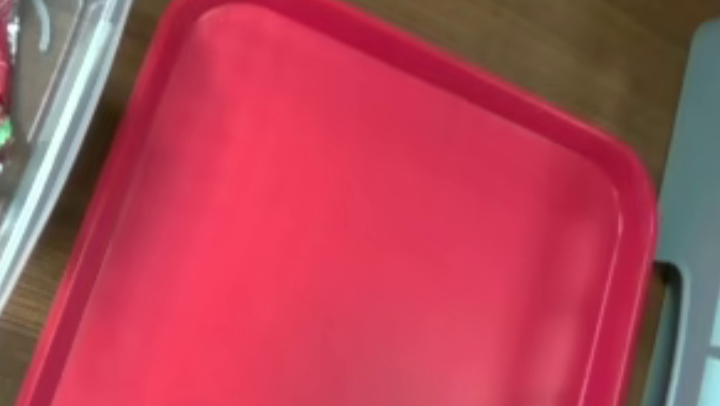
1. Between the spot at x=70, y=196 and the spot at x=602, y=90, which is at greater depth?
The spot at x=602, y=90 lies farther out.
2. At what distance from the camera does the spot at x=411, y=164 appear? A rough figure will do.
Its depth is about 42 cm.
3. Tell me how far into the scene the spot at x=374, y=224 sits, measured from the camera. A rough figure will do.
The depth is 41 cm.
